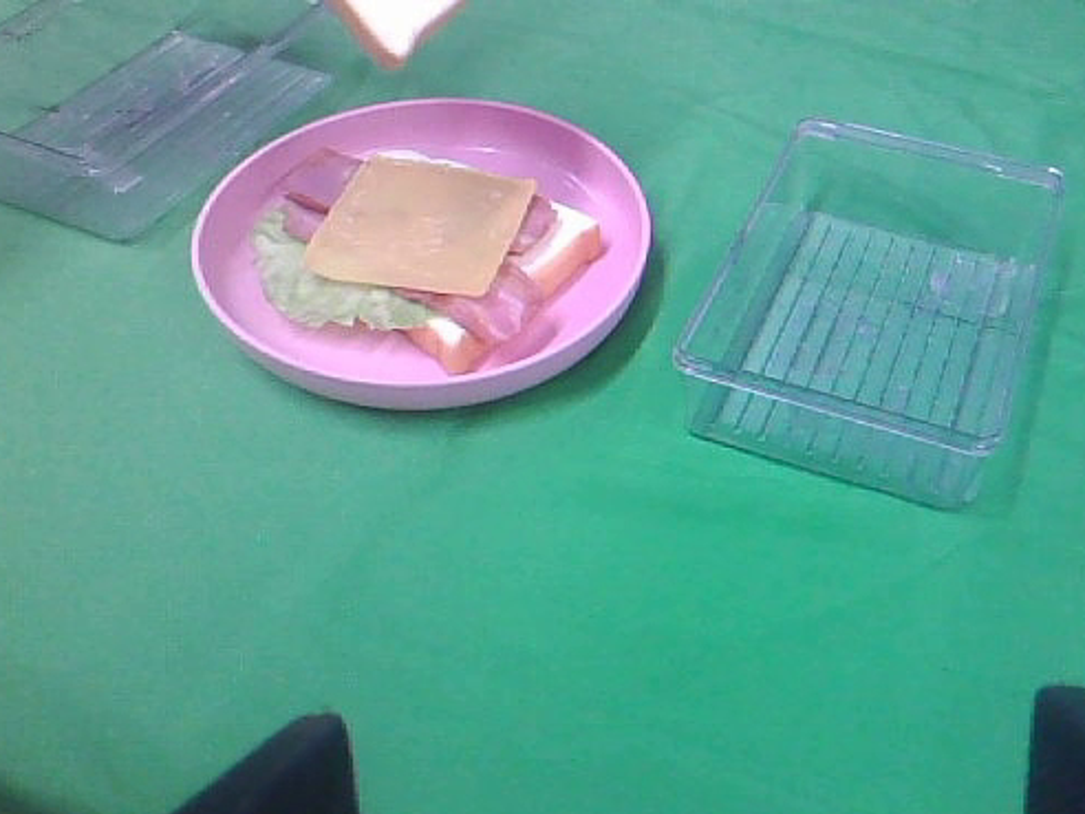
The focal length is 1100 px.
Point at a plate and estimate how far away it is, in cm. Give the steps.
Location: (356, 365)
Edges: (192, 254), (647, 254)
Apparent size = 647 - 192 = 455 px
Physical size ≈ 20.0 cm
Distance = focal length × physical size / apparent size = 1100 × 20.0 / 455 = 48.4 cm
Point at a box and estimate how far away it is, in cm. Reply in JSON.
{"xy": [856, 340], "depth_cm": 51.3}
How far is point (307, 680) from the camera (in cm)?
39.1
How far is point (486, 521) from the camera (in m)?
0.438
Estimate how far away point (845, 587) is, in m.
0.424
